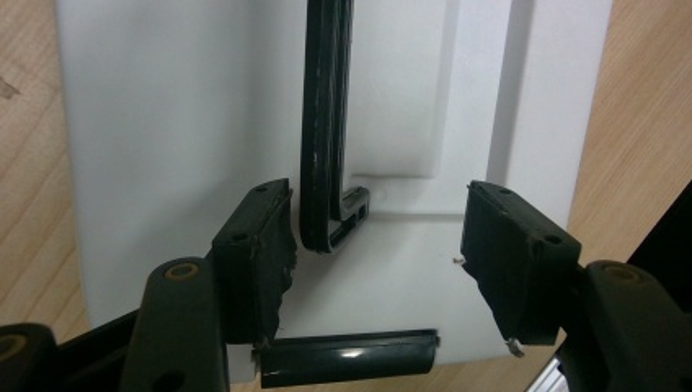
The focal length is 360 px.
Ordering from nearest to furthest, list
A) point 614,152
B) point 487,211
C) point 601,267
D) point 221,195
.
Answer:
point 601,267, point 487,211, point 221,195, point 614,152

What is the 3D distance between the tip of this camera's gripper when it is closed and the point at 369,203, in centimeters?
1.0

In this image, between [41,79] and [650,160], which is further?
[650,160]

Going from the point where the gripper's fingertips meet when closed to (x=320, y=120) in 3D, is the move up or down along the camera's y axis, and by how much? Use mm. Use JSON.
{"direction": "up", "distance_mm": 23}

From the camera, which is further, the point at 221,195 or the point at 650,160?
the point at 650,160

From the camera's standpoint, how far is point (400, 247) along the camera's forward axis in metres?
0.130

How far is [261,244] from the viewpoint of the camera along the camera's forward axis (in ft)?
0.235

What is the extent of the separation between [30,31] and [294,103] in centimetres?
8.9

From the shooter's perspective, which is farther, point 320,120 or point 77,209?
point 77,209

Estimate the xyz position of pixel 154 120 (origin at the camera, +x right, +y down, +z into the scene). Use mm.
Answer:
(-58, -23, 106)

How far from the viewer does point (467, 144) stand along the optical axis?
0.129 m

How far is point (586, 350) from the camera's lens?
65 millimetres

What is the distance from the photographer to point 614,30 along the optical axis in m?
0.156

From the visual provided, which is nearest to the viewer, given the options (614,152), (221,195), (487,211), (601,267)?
(601,267)

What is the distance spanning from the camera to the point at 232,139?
11.2 centimetres

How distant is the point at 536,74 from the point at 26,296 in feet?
0.662

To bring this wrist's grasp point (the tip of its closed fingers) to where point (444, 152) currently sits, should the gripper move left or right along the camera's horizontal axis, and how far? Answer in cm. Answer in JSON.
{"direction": "right", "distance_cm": 2.6}

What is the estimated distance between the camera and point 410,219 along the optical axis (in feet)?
0.424

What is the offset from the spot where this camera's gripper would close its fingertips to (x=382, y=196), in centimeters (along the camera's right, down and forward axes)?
(0.3, -0.7, 1.3)

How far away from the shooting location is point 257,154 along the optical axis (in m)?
0.115

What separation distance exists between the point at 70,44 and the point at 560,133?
16.1 centimetres

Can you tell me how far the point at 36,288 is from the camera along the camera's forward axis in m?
0.130

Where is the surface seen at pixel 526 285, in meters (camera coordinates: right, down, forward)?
(0.037, 0.018, 0.073)

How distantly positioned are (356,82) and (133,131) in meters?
0.070

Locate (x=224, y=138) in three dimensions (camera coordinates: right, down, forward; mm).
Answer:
(-38, -18, 112)

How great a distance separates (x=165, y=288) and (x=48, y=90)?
0.102m
